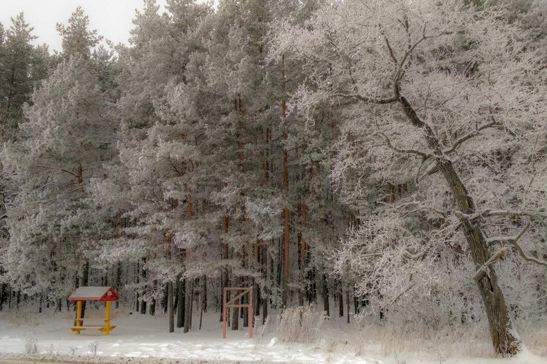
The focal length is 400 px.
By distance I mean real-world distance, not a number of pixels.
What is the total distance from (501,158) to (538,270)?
16.8 feet

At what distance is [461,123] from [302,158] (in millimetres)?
7474

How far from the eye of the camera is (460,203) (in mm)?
8766

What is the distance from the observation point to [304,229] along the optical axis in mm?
16438

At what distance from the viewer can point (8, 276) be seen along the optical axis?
15.6 meters

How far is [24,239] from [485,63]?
16.8m

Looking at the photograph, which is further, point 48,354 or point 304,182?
point 304,182

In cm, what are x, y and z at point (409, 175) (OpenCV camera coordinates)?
(463, -21, 1354)

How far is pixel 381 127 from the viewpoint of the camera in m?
8.82

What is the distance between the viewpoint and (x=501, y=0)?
16719 mm

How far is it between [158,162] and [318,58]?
7668mm

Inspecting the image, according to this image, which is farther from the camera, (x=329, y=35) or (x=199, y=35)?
(x=199, y=35)

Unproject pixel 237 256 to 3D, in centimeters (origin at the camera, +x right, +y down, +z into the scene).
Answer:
(-158, 327, 1752)

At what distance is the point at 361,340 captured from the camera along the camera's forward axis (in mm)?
8688

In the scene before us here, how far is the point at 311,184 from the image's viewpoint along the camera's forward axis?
15969mm

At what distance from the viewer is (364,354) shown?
808 cm

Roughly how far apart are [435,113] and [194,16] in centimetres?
1286

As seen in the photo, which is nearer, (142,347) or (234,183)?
(142,347)

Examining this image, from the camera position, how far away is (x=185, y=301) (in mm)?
17375

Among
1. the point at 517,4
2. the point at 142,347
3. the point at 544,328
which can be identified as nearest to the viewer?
the point at 142,347

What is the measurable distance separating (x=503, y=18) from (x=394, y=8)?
1198cm

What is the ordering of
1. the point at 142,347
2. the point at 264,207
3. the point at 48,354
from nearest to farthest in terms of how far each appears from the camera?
the point at 48,354 → the point at 142,347 → the point at 264,207

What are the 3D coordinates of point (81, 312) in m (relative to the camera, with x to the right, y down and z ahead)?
(-7.36, 4.99, 15.25)
